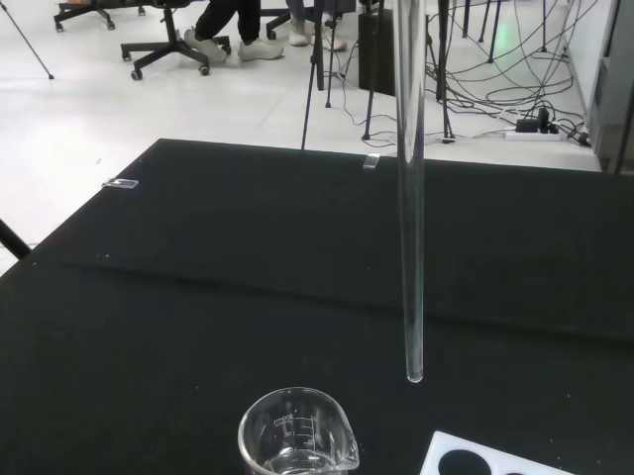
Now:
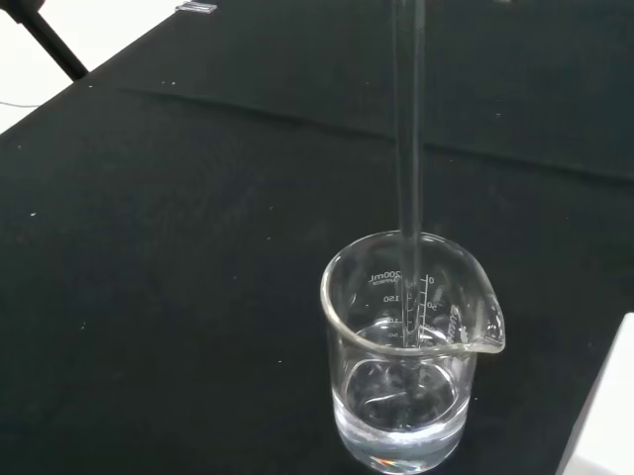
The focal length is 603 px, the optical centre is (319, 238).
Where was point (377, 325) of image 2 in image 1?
[282, 454]
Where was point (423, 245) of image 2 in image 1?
[307, 395]
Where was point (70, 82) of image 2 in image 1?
[16, 260]
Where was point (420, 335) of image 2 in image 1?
[313, 458]
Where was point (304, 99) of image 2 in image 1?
[218, 263]
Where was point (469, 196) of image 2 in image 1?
[347, 338]
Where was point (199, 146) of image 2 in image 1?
[134, 312]
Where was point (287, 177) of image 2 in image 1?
[208, 333]
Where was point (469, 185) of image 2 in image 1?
[347, 329]
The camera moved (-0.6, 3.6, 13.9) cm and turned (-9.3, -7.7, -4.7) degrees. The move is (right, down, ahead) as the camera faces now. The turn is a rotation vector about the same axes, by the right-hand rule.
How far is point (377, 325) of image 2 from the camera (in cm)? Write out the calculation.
Match in image 1: (282, 454)
Lens distortion: small
Corrected for the turn = (282, 454) rotated by (9.3, 7.7, 4.7) degrees = (350, 348)
Parallax in x = 350 − 377 = -27 px
Pixels from centre = 350 − 319 = 31 px
Depth = (focal length × move right − pixels from centre × move ahead) / parallax = (603 × (-0.6) − 31 × 13.9) / (-27) = (-361.8 − 430.9) / (-27) = -792.7 / (-27) = 29.4 cm
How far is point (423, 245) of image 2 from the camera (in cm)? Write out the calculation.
Match in image 1: (307, 395)
Lens distortion: small
Corrected for the turn = (307, 395) rotated by (9.3, 7.7, 4.7) degrees = (379, 296)
Parallax in y = 296 − 245 = 51 px
Pixels from centre = 296 − 238 = 58 px
Depth = (focal length × move down − pixels from centre × move ahead) / parallax = (603 × 3.6 − 58 × 13.9) / 51 = (2170.8 − 806.2) / 51 = 1364.6 / 51 = 26.8 cm
